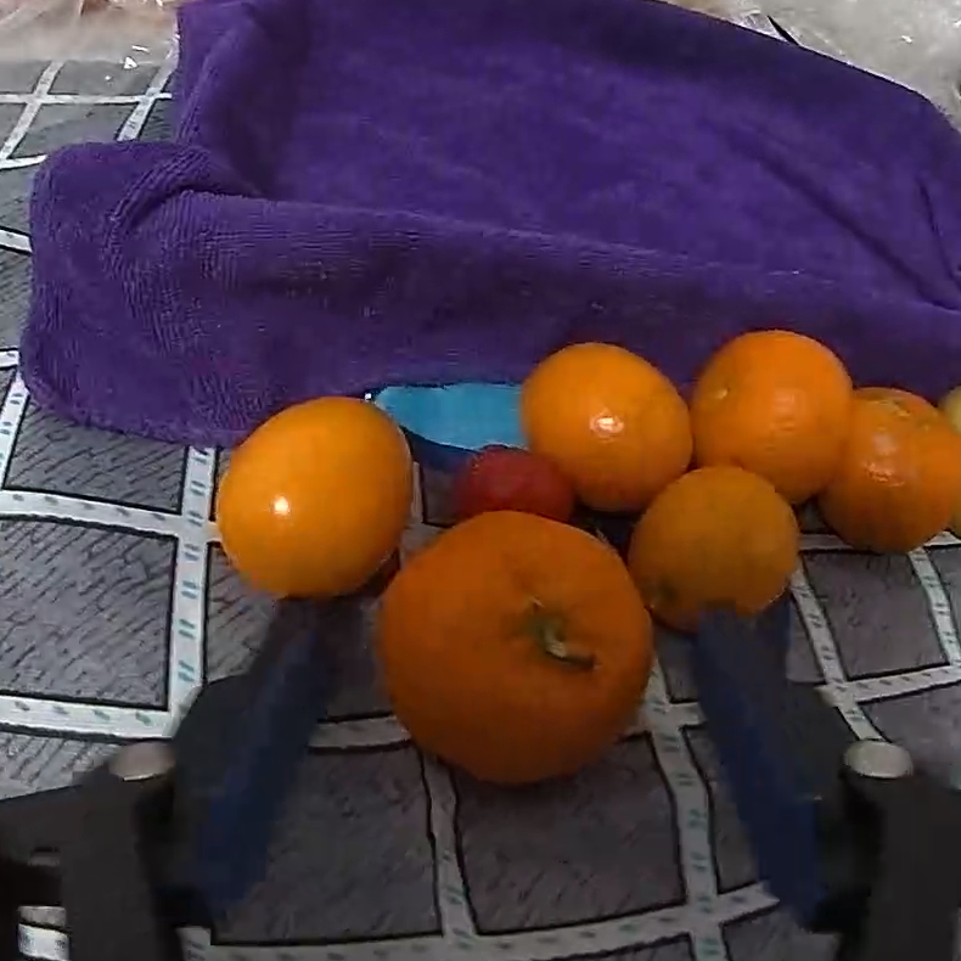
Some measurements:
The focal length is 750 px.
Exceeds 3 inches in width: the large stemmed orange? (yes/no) No
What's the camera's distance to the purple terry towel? 8.8 inches
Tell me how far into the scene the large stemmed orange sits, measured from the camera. 3.8 inches
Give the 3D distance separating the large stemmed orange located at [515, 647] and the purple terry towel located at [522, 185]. 6.4 inches
